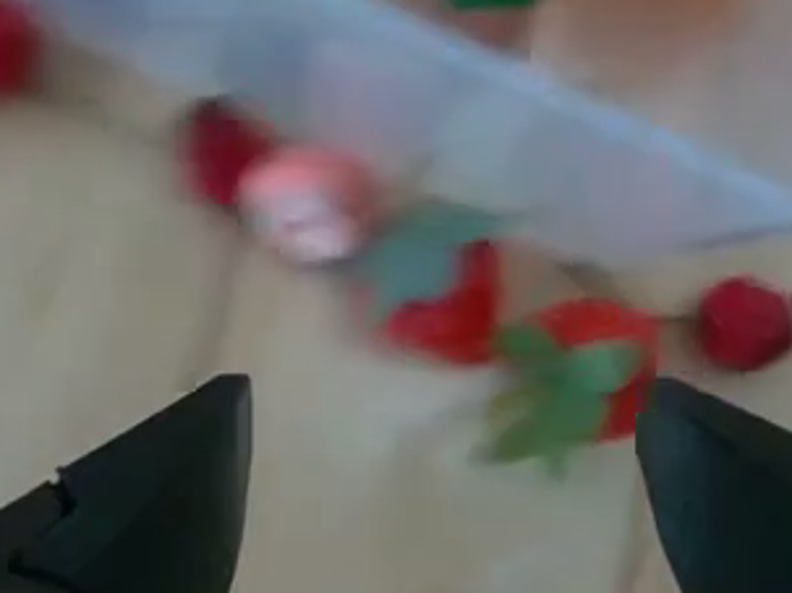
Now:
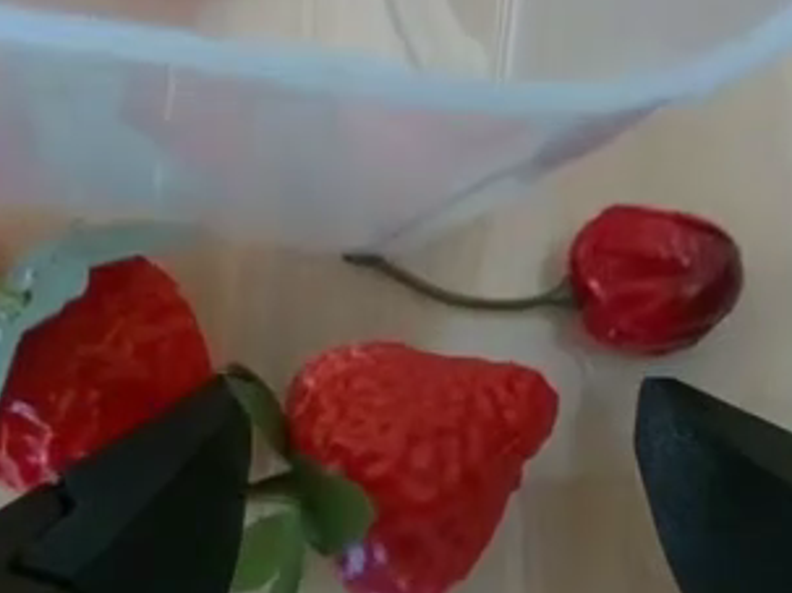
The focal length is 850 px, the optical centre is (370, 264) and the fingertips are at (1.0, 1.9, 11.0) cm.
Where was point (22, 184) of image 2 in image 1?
[413, 161]
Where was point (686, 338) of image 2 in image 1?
[759, 365]
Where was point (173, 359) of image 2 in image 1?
[491, 297]
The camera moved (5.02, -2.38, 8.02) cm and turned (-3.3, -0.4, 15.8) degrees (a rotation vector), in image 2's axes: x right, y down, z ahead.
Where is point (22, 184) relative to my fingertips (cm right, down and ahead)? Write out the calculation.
In image 1: (413, 161)
Lens distortion: small
Corrected for the turn = (413, 161) rotated by (3.3, 0.4, -15.8) degrees = (383, 103)
Shift in x = 383 − 22 = 361 px
Pixels from centre = 383 − 370 = 13 px
Depth = (focal length × move right − pixels from centre × move ahead) / shift = (850 × 5.02 − 13 × 8.02) / 361 = (4267 − 104.26) / 361 = 4162.74 / 361 = 11.5 cm
Right of the camera = (x − centre x) × depth / focal length = (22 − 370) × 11.5 / 850 = -4.7 cm
Down from the camera = (y − centre y) × depth / focal length = (184 − 264) × 11.5 / 850 = -1.1 cm
Offset = (right, down, depth) − fingertips = (-4.7, -1.1, 11.5) − (1.0, 1.9, 11.0) = (-5.7, -3.0, 0.5) cm
Would closing now pinch that exact spot? no
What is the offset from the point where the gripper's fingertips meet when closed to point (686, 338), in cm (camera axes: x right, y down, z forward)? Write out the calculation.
In image 1: (759, 365)
Lens distortion: small
Corrected for the turn = (759, 365) rotated by (3.3, 0.4, -15.8) degrees = (772, 206)
Shift in y = 206 − 338 = -132 px
Pixels from centre = 206 − 264 = -58 px
Depth = (focal length × move down − pixels from centre × move ahead) / shift = (850 × (-2.38) − (-58) × 8.02) / (-132) = (-2023 − (-465.16)) / (-132) = -1557.84 / (-132) = 11.8 cm
Right of the camera = (x − centre x) × depth / focal length = (686 − 370) × 11.8 / 850 = 4.4 cm
Down from the camera = (y − centre y) × depth / focal length = (338 − 264) × 11.8 / 850 = 1.0 cm
Offset = (right, down, depth) − fingertips = (4.4, 1.0, 11.8) − (1.0, 1.9, 11.0) = (3.4, -0.9, 0.8) cm
Would closing now pinch that exact spot? maybe
